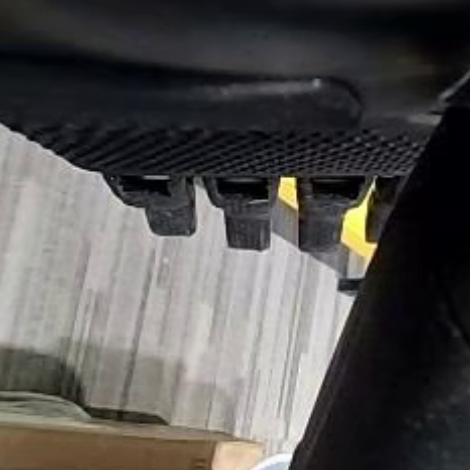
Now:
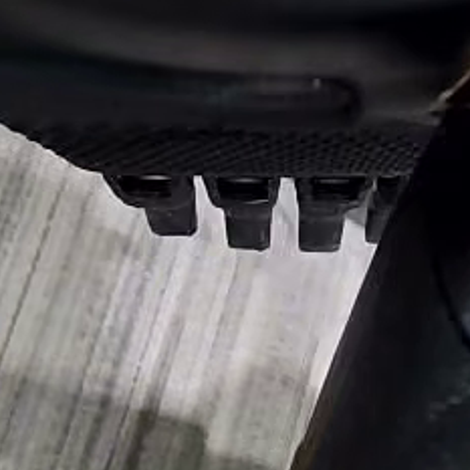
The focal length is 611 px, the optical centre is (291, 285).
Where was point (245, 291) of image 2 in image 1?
[16, 199]
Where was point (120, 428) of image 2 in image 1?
out of view
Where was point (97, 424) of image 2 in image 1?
out of view
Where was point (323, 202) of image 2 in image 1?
on the gripper
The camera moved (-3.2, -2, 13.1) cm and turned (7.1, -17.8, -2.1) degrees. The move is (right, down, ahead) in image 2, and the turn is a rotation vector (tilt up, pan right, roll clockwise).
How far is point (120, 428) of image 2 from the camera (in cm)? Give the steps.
Match in image 1: out of view, so can't triangulate
Depth ≈ 53.8 cm
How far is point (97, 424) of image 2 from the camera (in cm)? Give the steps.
Match in image 1: out of view, so can't triangulate
Depth ≈ 52.7 cm
